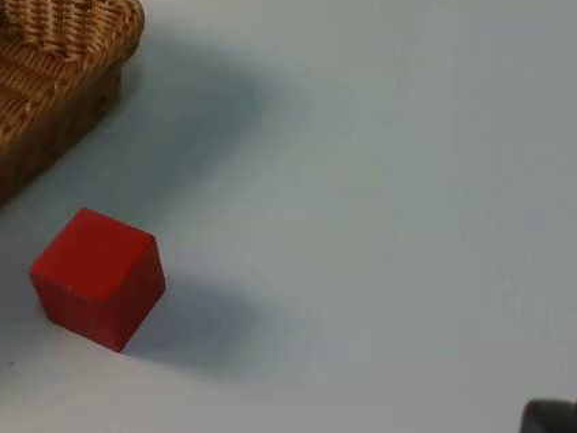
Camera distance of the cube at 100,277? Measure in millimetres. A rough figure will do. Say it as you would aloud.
Four hundred thirty-two millimetres.

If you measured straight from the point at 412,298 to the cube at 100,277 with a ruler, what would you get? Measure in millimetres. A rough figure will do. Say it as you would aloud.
One hundred eighty millimetres.

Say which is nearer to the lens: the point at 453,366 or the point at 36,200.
The point at 453,366.

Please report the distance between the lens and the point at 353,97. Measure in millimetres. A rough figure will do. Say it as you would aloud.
Six hundred three millimetres.

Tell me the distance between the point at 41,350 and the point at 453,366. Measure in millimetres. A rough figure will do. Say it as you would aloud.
Two hundred thirty millimetres.

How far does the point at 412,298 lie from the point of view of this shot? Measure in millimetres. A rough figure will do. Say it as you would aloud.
Four hundred eighty-seven millimetres.

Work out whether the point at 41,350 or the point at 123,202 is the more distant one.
The point at 123,202.

